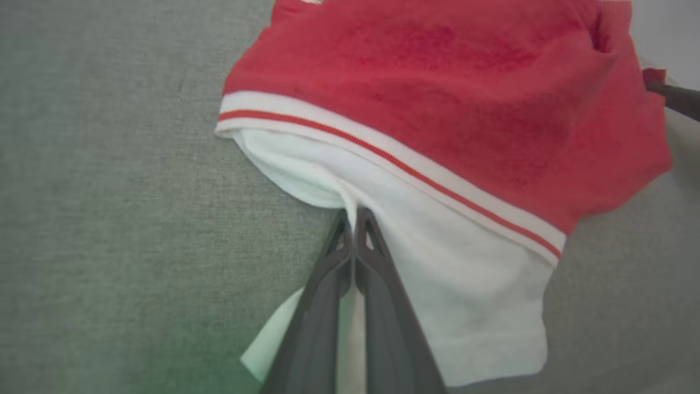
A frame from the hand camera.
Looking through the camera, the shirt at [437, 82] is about 0.114 m away.
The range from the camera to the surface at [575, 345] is 0.121 m.
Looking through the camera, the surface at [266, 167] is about 0.100 m away.
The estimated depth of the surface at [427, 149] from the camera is 0.118 m.
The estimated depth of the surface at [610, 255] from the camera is 0.132 m.
